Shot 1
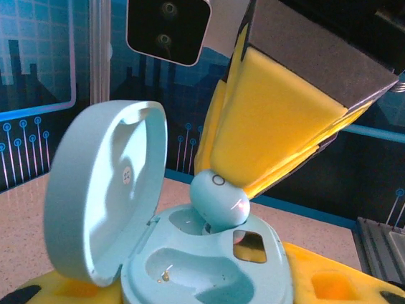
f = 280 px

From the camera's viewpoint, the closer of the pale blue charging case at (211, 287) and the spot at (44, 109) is the pale blue charging case at (211, 287).
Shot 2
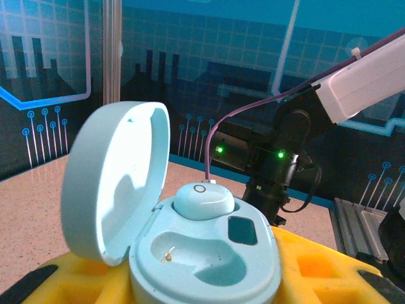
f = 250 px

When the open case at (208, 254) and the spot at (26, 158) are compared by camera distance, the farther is the spot at (26, 158).
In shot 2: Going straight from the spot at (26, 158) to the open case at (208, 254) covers sixty-nine centimetres.
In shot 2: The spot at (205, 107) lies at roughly seventy-two centimetres from the camera.
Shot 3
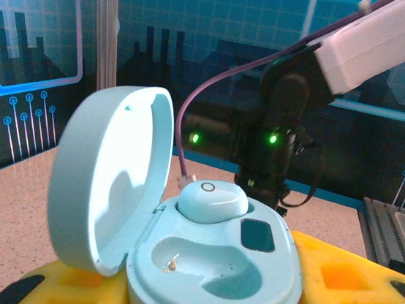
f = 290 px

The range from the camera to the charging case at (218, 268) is six centimetres.
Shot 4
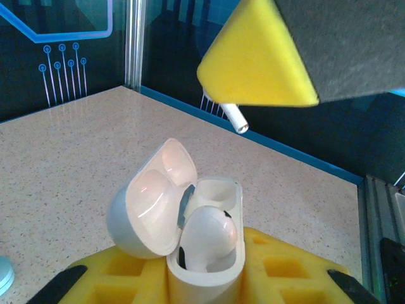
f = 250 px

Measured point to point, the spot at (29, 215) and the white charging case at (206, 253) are thirty-seven centimetres apart.
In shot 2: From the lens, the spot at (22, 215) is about forty-five centimetres away.
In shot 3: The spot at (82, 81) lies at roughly seventy-five centimetres from the camera.
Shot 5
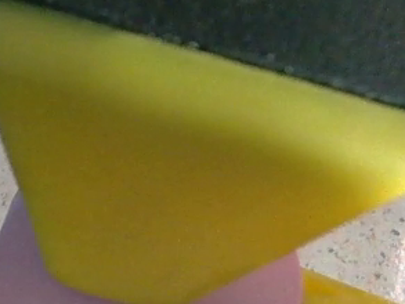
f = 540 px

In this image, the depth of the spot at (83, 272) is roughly six centimetres.
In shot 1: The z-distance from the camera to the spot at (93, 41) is seventy-three centimetres.
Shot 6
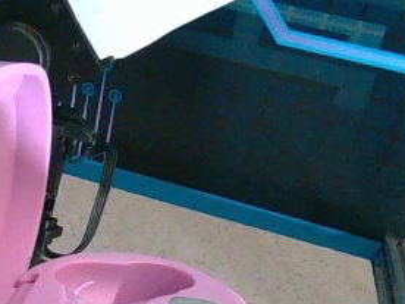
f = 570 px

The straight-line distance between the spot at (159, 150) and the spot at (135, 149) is three centimetres.
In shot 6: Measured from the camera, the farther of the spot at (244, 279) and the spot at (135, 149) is the spot at (135, 149).
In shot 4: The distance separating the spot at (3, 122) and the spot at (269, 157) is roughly fifty-eight centimetres.
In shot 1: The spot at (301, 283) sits seven centimetres from the camera.
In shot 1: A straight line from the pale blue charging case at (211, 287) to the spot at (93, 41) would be seventy-nine centimetres long.
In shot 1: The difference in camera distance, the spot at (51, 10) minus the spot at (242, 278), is fifty-four centimetres.
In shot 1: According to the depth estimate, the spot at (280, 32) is nine centimetres from the camera.
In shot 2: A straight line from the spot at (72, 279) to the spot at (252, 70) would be sixty-five centimetres long.
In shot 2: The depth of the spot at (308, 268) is seven centimetres.
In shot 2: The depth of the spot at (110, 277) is six centimetres.
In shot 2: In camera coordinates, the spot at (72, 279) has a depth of six centimetres.
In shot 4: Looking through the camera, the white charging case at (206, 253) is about seven centimetres away.
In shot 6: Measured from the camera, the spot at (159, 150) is seventy-four centimetres away.
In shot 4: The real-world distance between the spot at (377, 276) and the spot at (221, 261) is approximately forty-two centimetres.
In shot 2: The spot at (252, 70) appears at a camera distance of sixty-four centimetres.
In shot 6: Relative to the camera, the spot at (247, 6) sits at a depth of sixty-six centimetres.
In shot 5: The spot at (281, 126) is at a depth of four centimetres.
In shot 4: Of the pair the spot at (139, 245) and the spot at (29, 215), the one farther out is the spot at (29, 215).
